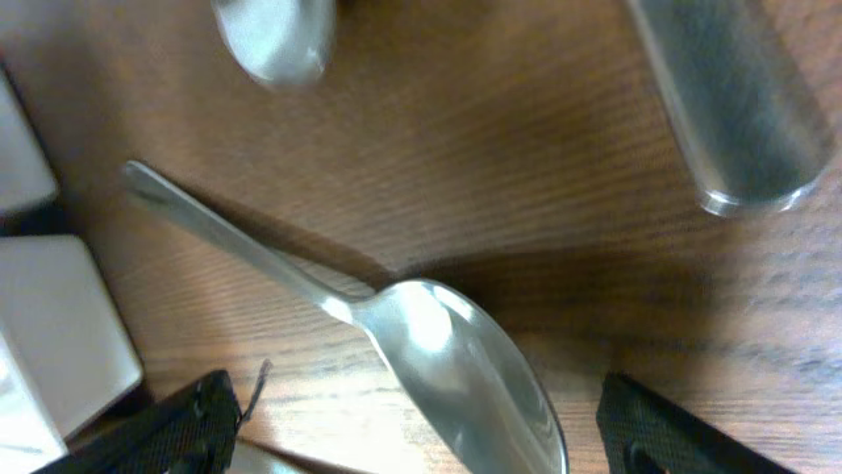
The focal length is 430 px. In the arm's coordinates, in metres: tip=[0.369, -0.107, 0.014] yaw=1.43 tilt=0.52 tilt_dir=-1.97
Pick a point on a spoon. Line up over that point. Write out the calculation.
Spoon: at (461, 368)
Where the gripper would land: (450, 353)
Error right in the image: about 0.004 m
Error up in the image: about -0.004 m
Image right, in the arm's axes = (cos(yaw), sin(yaw)) = (cos(1.43), sin(1.43)) = (0.140, 0.990)
Image up, in the arm's axes = (-sin(yaw), cos(yaw)) = (-0.990, 0.140)
Move = error right * image right + error up * image up = 0.004 * (0.140, 0.990) + (-0.004) * (-0.990, 0.140) = (0.005, 0.003) m
Goal = tip + move = (0.369, -0.107) + (0.005, 0.003) = (0.374, -0.104) m
Distance to move = sqrt(0.005^2 + 0.003^2) = 0.006 m
Already lined up (within 0.02 m)? 0.006 < 0.02, so yes
